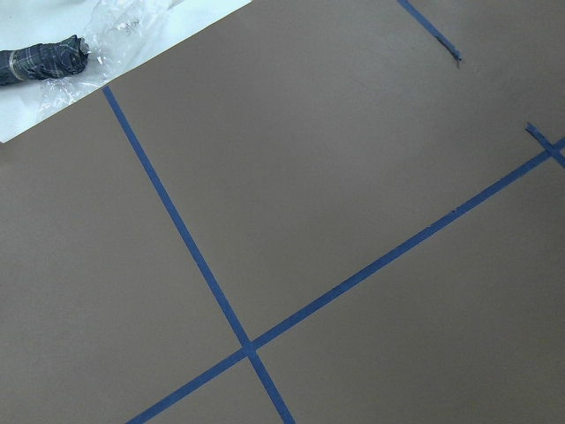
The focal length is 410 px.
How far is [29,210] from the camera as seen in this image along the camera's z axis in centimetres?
51.2

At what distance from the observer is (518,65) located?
0.50 m

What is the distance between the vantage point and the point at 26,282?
0.48m

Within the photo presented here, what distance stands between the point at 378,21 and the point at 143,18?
0.41 metres

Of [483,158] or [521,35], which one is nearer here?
[483,158]

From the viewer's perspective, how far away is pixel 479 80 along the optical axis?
50.1 centimetres

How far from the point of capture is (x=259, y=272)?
45.5cm

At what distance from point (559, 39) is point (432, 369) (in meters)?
0.43

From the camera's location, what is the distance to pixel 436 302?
425 mm

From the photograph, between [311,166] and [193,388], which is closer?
[193,388]

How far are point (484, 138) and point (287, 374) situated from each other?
34.5 cm

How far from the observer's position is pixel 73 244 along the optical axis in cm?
49.0

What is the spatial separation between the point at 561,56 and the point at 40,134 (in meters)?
0.67

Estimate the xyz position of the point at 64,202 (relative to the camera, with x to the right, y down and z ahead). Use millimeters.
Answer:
(-272, -15, 510)

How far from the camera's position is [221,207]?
1.590 feet

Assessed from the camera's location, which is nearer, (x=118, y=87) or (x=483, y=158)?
(x=483, y=158)

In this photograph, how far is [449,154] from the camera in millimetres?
475

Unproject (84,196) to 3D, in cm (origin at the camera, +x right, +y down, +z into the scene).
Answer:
(-24.6, -2.2, 50.9)

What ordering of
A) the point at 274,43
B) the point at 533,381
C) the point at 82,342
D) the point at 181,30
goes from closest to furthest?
the point at 533,381
the point at 82,342
the point at 274,43
the point at 181,30

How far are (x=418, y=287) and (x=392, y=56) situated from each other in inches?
11.56

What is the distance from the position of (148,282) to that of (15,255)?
0.575ft

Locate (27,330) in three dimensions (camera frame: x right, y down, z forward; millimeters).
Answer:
(-288, 132, 462)

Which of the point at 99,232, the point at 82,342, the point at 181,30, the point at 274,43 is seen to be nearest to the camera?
the point at 82,342
